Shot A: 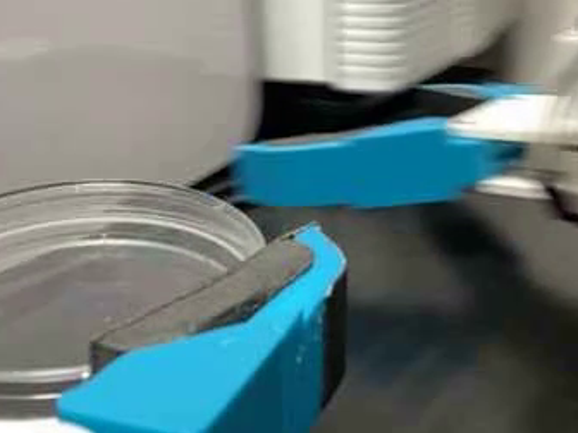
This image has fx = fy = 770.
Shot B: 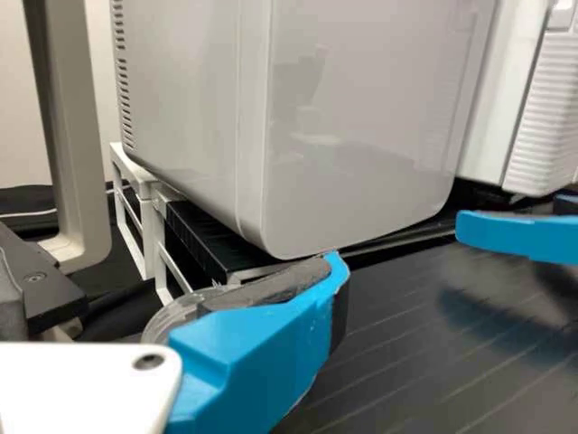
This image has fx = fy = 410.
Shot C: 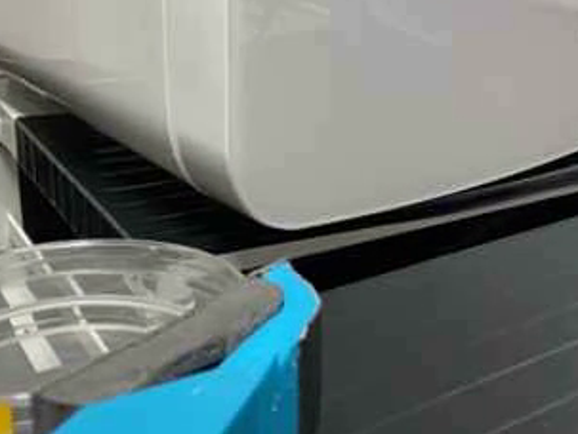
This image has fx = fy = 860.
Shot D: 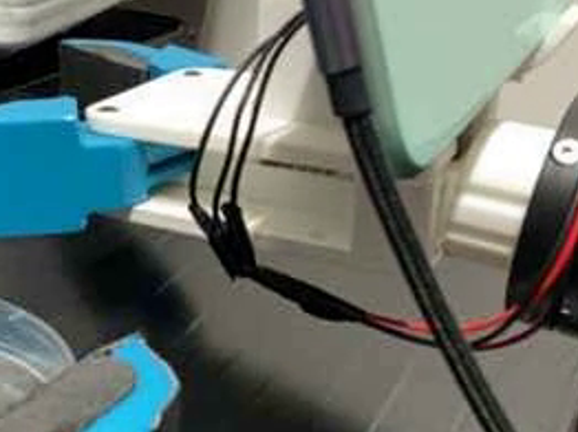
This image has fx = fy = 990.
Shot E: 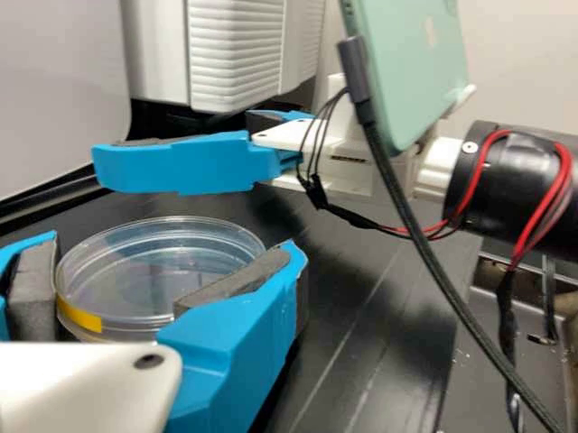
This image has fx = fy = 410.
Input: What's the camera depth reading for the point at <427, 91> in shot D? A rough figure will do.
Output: 19 centimeters
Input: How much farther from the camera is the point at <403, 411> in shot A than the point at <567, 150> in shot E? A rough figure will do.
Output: 8 centimeters
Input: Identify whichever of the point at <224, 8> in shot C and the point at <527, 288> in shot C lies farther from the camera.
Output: The point at <527, 288> in shot C
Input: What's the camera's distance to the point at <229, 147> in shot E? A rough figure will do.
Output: 23 centimeters
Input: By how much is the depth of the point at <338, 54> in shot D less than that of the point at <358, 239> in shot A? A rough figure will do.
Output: 21 centimeters
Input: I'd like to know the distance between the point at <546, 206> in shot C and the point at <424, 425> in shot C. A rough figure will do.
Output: 20 centimeters
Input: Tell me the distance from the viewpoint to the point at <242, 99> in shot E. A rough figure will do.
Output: 39 centimeters
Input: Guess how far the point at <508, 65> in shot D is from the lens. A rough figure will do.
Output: 23 centimeters
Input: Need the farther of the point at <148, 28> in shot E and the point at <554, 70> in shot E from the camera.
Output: The point at <554, 70> in shot E
